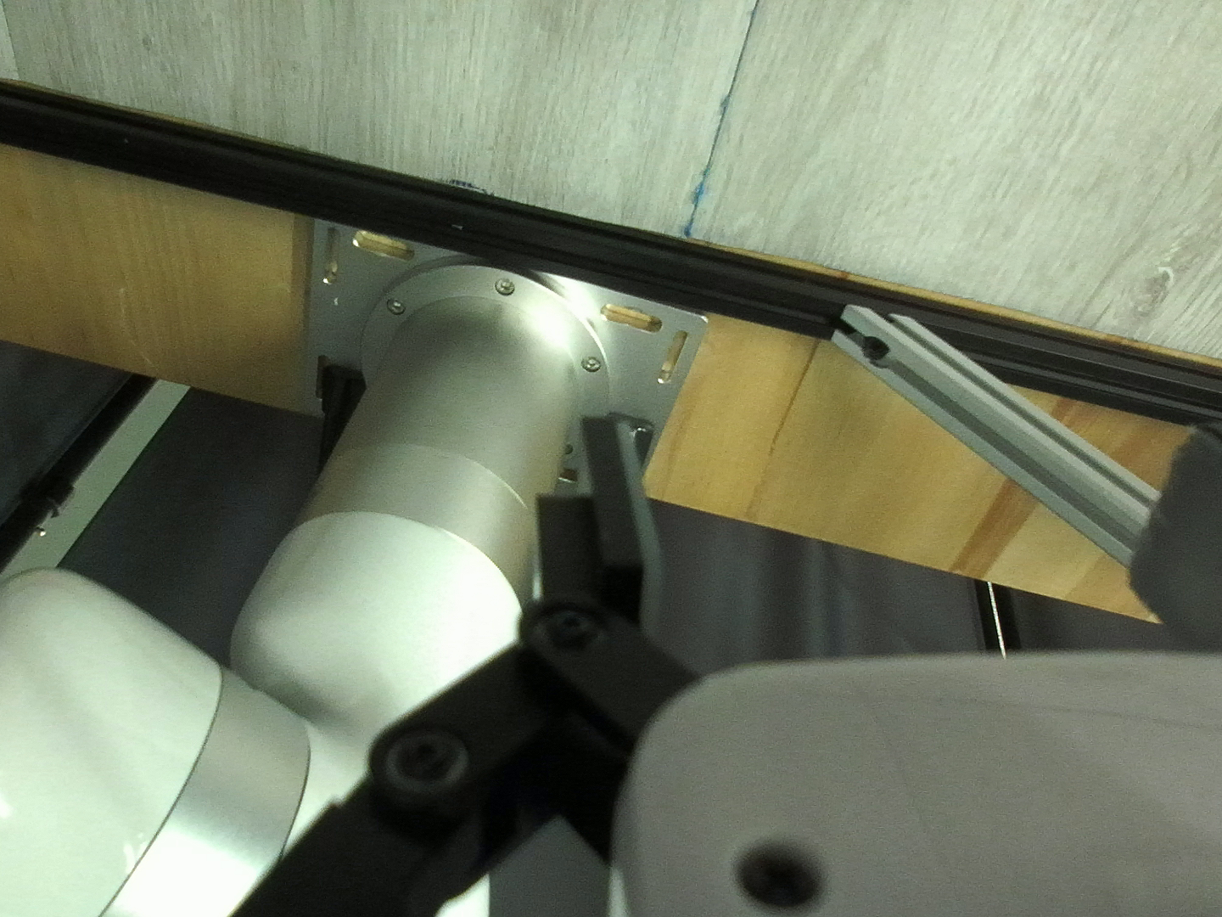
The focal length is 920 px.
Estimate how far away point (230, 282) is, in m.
0.46
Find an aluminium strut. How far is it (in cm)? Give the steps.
Pixel: (995, 427)
Endpoints: (976, 454), (1020, 396)
Apparent span = sqrt((1020 - 976)**2 + (454 - 396)**2) = 73 px
Real span ~ 2.8 cm
Depth = focal length * real span / apparent span = 920 * 2.8 / 73 = 35.3 cm
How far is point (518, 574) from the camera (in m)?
0.34
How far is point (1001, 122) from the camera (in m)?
0.34
